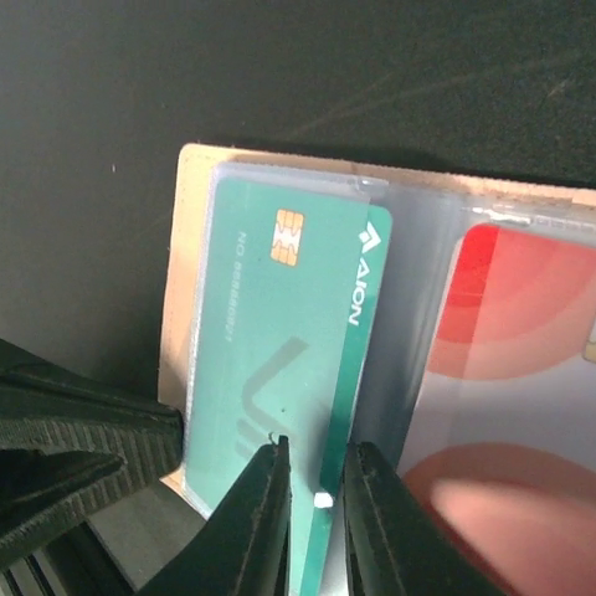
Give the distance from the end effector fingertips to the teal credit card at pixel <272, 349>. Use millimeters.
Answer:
26
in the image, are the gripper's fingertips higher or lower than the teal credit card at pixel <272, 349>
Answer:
lower
